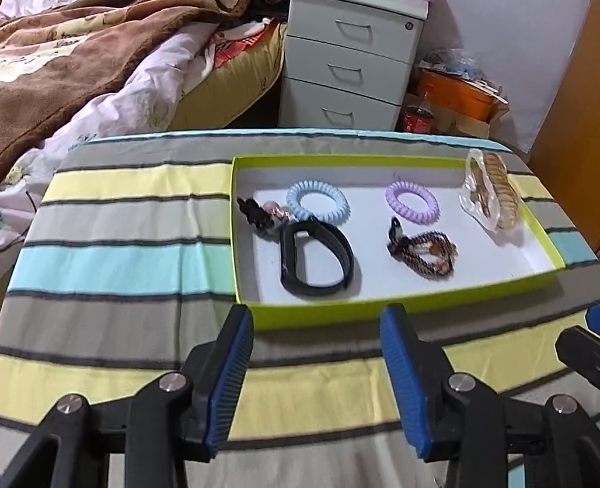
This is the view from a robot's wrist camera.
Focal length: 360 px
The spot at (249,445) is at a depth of 182 millimeters.
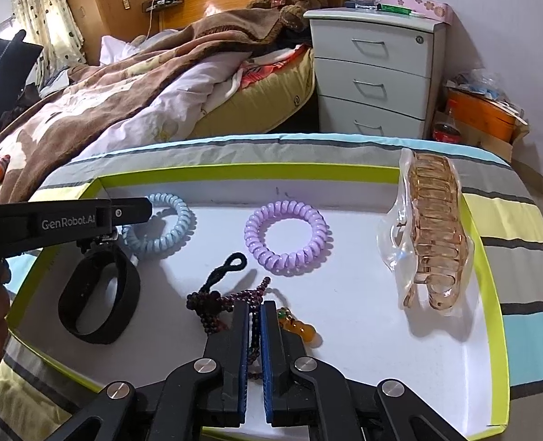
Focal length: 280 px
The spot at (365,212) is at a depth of 182 millimeters.
